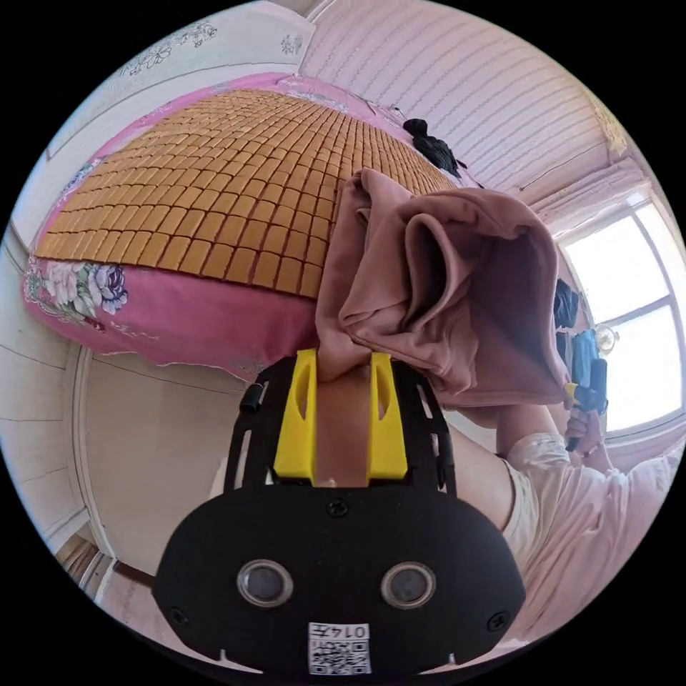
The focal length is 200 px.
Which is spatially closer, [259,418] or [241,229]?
[259,418]

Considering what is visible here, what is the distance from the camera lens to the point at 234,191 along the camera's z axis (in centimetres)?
17.9

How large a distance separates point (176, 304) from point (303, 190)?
219mm

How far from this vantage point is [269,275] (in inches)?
7.09

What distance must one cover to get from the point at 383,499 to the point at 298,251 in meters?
0.22

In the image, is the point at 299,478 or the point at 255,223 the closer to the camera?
the point at 299,478

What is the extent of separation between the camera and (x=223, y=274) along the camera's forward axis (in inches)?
6.36

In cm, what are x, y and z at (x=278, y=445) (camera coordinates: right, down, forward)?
(-2.5, 3.5, 6.7)

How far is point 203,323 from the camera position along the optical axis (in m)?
0.17

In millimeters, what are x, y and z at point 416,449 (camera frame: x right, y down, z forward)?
(26, 37, 67)

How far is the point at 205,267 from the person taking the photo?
0.506ft

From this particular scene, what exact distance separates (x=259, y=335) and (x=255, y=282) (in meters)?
0.05

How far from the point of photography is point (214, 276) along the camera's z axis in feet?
0.52

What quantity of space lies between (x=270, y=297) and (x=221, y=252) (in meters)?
0.07

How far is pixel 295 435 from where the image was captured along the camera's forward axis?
2.77 inches

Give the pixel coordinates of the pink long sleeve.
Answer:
(457,285)

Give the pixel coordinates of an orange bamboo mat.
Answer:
[214, 186]

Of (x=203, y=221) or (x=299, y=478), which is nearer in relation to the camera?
(x=299, y=478)

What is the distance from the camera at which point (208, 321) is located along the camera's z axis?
16.9cm
